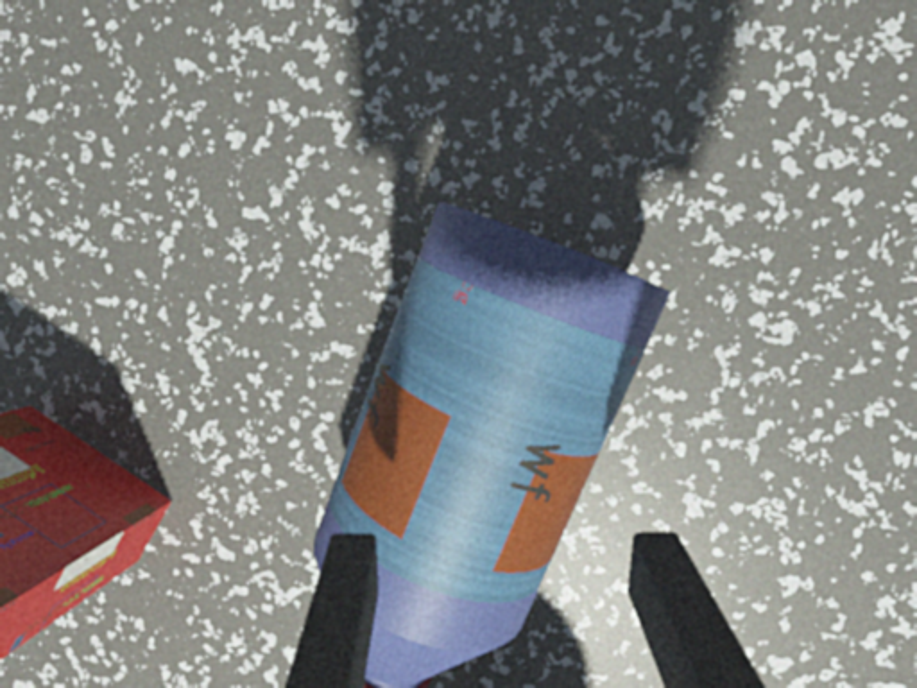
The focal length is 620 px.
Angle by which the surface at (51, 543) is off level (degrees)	90
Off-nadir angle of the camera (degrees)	11
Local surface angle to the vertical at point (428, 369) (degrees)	61
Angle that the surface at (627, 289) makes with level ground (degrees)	36
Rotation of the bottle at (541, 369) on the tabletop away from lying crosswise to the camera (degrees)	69
